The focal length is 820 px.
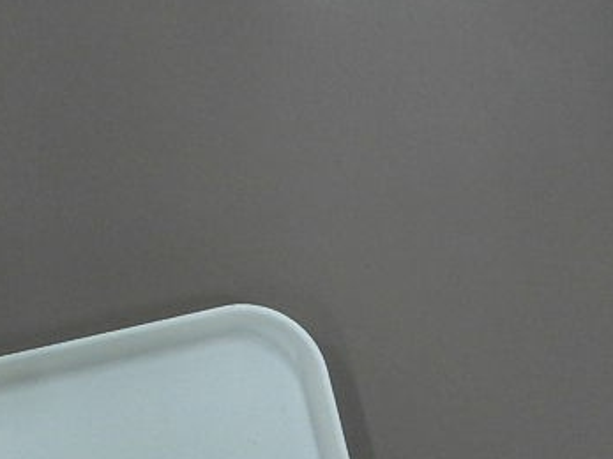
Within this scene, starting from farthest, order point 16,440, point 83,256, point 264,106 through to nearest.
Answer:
point 264,106, point 83,256, point 16,440

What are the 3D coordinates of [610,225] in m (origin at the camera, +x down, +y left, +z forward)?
(-0.002, -0.137, 0.369)

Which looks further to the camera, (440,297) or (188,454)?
(440,297)

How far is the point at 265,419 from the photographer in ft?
1.08

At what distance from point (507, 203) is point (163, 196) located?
15.0 centimetres

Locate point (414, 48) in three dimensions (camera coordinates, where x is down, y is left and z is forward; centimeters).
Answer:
(-8.1, -4.8, 37.4)

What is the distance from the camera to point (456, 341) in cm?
34.7

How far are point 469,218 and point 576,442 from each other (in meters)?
0.11

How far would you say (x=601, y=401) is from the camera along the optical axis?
0.35 metres

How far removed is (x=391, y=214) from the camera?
35.5 centimetres

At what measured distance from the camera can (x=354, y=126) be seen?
36.2 centimetres

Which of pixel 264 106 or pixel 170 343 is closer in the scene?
pixel 170 343

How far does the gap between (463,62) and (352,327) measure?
5.20 inches

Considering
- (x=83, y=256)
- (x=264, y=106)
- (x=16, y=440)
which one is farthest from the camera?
(x=264, y=106)

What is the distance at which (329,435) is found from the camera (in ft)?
1.07

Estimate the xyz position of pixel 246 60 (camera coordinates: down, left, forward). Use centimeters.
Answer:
(-7.3, 2.6, 36.2)

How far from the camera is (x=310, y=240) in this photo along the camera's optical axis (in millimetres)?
348

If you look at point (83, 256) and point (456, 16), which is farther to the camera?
point (456, 16)

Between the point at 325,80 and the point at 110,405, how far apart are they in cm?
16.5

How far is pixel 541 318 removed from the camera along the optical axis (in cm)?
35.5

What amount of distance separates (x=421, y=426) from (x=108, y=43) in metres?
0.21

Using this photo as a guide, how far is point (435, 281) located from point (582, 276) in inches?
2.65

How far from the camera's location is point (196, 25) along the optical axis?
36.2cm
